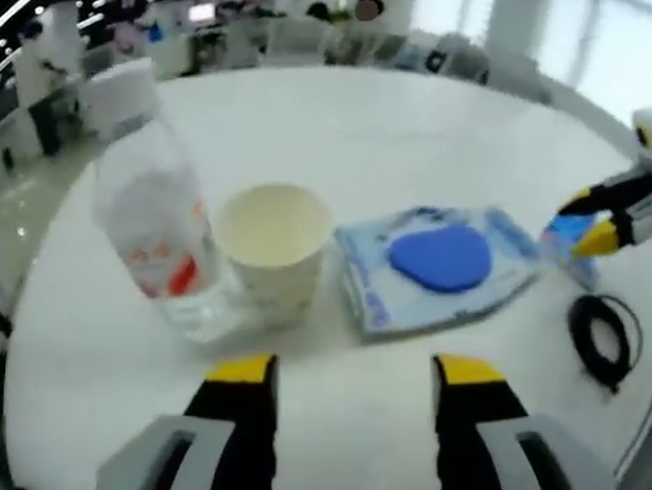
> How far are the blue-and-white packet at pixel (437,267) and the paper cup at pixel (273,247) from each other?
The real-world distance between the blue-and-white packet at pixel (437,267) and the paper cup at pixel (273,247) is approximately 14.9 cm.
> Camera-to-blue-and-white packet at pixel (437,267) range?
The camera is separated from the blue-and-white packet at pixel (437,267) by 23.0 cm.
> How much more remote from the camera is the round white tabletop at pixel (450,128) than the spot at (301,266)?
The round white tabletop at pixel (450,128) sits deeper in the scene than the spot at (301,266), by 35.5 cm.
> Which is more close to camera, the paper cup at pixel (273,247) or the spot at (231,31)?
Looking at the paper cup at pixel (273,247) and the spot at (231,31), the camera sits closer to the paper cup at pixel (273,247).
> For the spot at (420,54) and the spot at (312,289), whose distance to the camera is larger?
Out of the spot at (420,54) and the spot at (312,289), the one further from the camera is the spot at (420,54).
